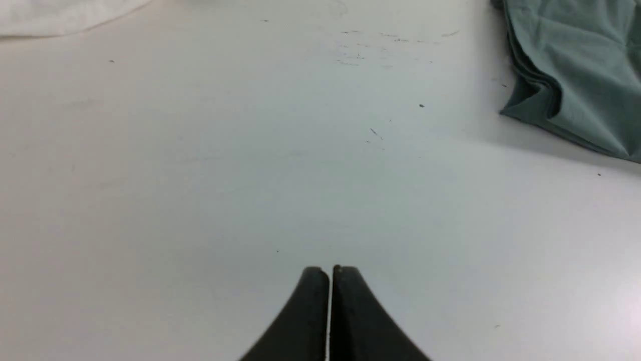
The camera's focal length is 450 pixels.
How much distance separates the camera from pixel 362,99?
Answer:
Roughly 403 mm
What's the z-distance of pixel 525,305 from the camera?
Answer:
Roughly 328 mm
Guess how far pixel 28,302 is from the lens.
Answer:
Roughly 258 mm
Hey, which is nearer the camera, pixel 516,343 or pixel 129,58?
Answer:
Pixel 516,343
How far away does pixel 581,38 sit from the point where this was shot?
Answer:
Roughly 480 mm
